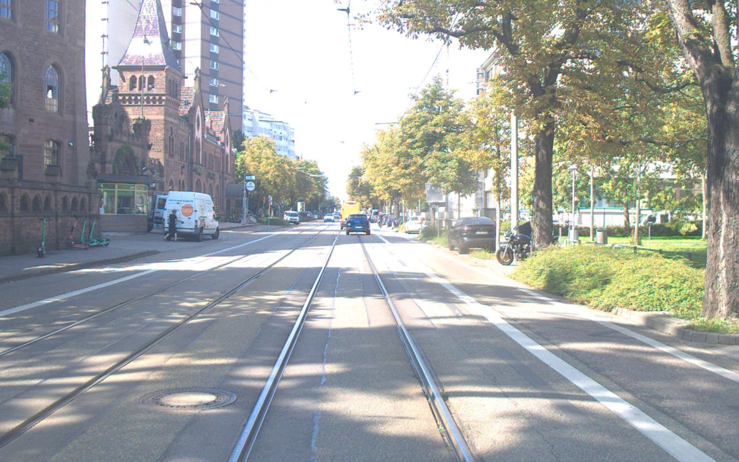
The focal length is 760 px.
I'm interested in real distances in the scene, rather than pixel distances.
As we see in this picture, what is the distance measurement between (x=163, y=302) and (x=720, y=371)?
841 centimetres

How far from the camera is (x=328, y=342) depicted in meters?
9.02

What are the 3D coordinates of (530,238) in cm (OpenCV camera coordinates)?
(502, 22, 2384)

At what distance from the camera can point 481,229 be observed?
3288 centimetres

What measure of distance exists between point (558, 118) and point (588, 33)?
2.94 m

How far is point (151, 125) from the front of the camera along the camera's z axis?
2207 inches

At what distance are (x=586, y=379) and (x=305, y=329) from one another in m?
4.09

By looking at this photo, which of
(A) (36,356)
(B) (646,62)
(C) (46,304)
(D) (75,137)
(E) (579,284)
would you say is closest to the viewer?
(A) (36,356)

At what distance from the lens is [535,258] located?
65.7ft

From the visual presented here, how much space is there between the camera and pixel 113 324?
33.4ft

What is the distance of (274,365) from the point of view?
766cm

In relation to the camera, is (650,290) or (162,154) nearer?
(650,290)

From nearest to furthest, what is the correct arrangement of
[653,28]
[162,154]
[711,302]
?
[711,302]
[653,28]
[162,154]

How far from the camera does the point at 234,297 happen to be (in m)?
13.5

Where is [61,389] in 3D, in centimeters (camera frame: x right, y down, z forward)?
(-259, 126, 641)

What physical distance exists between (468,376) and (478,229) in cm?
2615

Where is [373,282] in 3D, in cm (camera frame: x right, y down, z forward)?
(8, 108, 1687)

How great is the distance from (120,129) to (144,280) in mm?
38059

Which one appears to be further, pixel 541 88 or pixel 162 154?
pixel 162 154

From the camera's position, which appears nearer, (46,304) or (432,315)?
(432,315)

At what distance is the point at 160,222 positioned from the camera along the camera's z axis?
47.6 meters

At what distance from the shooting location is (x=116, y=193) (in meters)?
42.3

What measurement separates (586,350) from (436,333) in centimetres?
190
